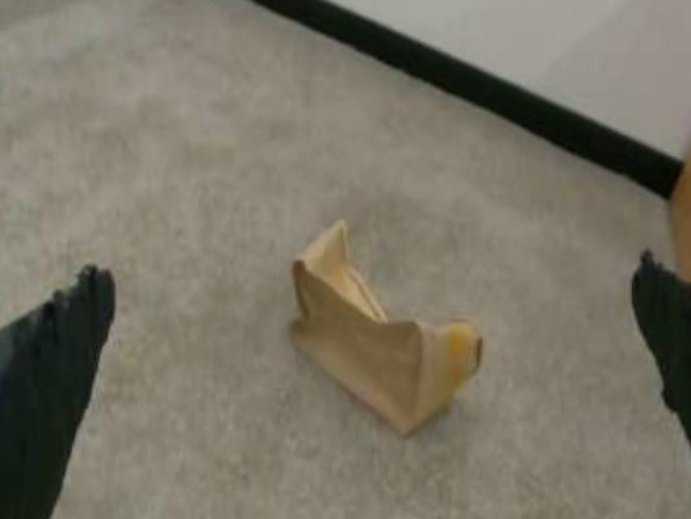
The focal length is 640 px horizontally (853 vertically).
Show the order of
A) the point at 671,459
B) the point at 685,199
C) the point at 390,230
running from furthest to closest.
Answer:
the point at 685,199, the point at 390,230, the point at 671,459

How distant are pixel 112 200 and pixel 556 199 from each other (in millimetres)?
660

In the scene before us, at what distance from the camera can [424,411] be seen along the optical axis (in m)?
0.556

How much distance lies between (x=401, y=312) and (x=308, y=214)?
0.162 m

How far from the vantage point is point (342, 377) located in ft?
1.909

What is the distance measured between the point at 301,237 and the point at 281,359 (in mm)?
176

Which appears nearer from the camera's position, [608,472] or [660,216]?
[608,472]

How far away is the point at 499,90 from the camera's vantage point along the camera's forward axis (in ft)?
3.872

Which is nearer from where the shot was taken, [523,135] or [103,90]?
[103,90]

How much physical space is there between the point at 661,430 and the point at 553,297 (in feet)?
0.583

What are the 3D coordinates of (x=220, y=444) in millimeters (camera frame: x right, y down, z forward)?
(-101, 111, 506)

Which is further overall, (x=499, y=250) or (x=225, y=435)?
(x=499, y=250)

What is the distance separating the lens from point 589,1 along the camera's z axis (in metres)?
1.086

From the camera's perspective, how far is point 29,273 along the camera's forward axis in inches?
22.91

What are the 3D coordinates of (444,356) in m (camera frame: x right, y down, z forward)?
(0.082, 0.061, 0.531)

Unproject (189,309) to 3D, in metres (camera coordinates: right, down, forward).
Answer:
(-0.149, 0.036, 0.609)

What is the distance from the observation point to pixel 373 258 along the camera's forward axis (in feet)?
2.488

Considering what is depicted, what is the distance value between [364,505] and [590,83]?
2.741ft

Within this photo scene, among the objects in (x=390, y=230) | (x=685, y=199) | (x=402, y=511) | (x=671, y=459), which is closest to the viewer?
(x=402, y=511)

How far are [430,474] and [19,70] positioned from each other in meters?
0.678

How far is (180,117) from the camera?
87.4 centimetres

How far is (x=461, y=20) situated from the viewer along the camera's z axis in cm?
116.8

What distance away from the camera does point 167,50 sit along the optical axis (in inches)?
40.33
